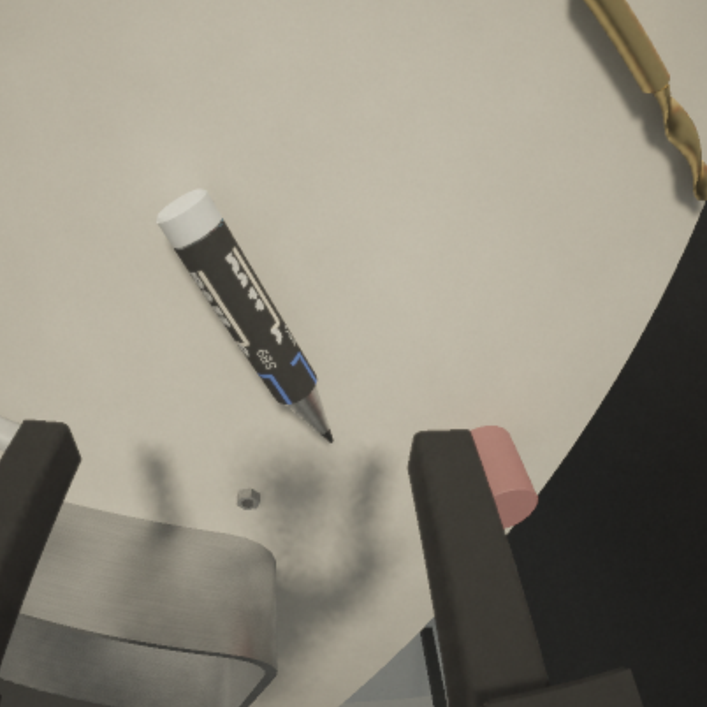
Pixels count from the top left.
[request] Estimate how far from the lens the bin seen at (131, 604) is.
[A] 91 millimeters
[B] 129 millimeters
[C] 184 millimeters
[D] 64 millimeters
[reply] C
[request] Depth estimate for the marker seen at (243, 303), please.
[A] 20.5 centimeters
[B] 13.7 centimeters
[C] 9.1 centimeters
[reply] B
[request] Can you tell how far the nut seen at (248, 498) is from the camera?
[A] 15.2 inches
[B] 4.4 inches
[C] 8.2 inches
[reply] C
